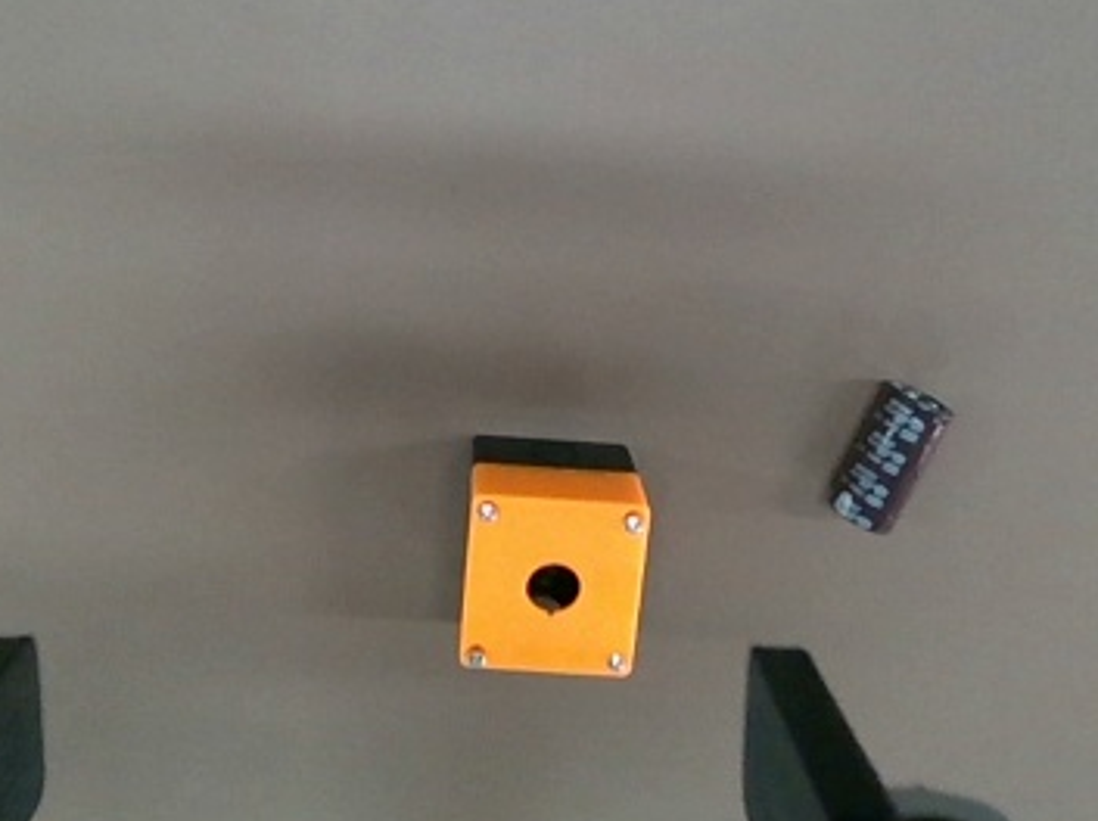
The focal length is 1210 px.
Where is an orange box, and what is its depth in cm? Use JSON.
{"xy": [555, 567], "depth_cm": 50.2}
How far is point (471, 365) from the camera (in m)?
0.527
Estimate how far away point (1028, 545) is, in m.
0.548
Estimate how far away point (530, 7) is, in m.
0.491
